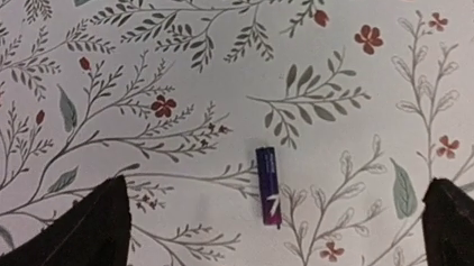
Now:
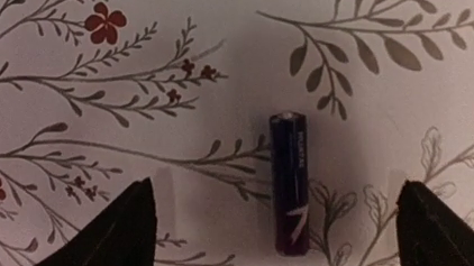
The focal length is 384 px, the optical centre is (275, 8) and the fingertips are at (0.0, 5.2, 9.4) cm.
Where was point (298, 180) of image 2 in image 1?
[271, 179]
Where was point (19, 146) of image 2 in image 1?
[104, 180]
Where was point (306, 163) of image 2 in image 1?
[276, 171]
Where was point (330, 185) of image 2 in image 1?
[291, 186]
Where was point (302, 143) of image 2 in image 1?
[273, 160]
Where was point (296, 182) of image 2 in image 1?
[271, 181]
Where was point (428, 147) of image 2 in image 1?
[344, 162]
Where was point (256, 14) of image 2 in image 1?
[246, 97]
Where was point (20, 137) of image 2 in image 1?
[105, 175]
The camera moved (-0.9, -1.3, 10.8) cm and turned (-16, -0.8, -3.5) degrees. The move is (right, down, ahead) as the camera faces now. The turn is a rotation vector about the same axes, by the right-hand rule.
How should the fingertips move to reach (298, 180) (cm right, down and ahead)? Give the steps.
In image 1: (271, 179)
Lens distortion: noticeable, but triangulation still works here
With the camera's turn undone = (271, 179) rotated by (16, 0.8, 3.5) degrees = (270, 62)
Disparity in y = 62 − 180 = -118 px
Pixels from centre = 62 − 8 = 54 px
Depth = (focal length × move down − pixels from centre × move ahead) ÷ disparity = (384 × (-1.3) − 54 × 10.8) ÷ (-118) = (-499.2 − 583.2) ÷ (-118) = -1082.4 ÷ (-118) = 9.2 cm
Right of the camera ≈ 0.6 cm
Down from the camera ≈ 4.4 cm
Offset = (right, down, depth) − fingertips = (0.6, 4.4, 9.2) − (0.0, 5.2, 9.4) = (0.6, -0.8, -0.2) cm
Between the fingers? yes
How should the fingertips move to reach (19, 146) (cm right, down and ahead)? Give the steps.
In image 1: (104, 180)
Lens distortion: too large to triangulate
Depth ≈ 11.6 cm
Right of the camera ≈ -9.6 cm
Down from the camera ≈ 5.2 cm
Offset = (right, down, depth) − fingertips = (-9.6, 5.2, 11.6) − (0.0, 5.2, 9.4) = (-9.6, 0.0, 2.2) cm
Between the fingers? no
